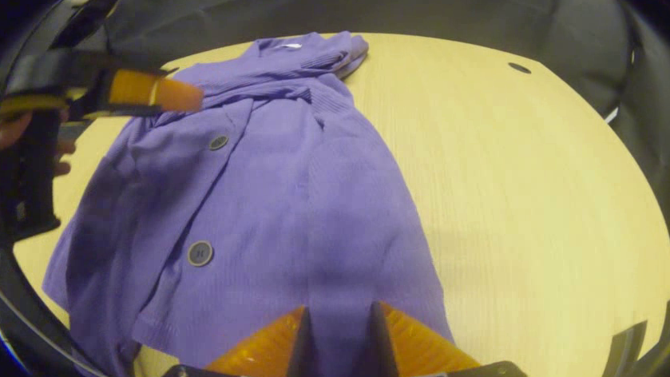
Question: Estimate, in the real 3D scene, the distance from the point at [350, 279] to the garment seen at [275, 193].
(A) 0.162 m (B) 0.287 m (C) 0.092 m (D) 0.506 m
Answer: C

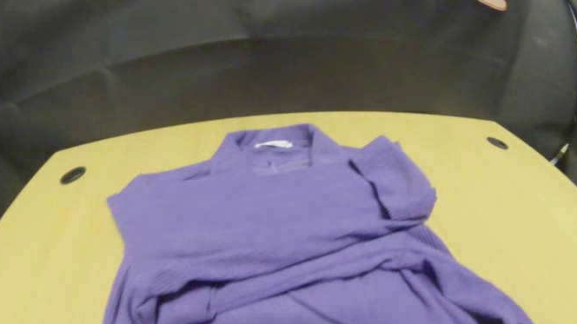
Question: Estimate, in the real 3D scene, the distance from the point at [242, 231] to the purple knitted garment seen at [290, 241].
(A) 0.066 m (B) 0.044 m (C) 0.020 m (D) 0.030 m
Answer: B

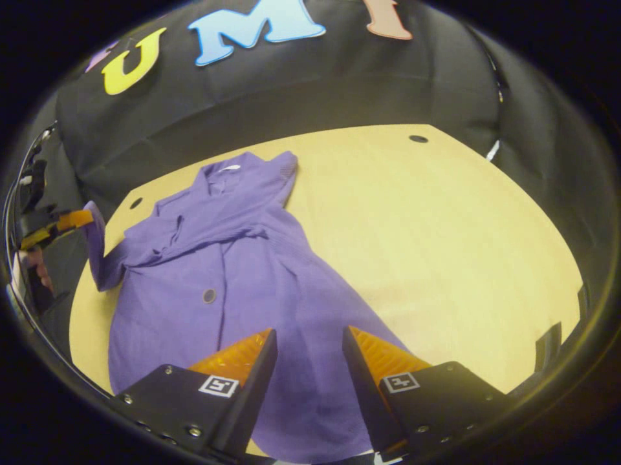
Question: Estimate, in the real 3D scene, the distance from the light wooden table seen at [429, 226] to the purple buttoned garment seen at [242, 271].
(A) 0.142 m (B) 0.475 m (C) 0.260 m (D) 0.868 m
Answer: C

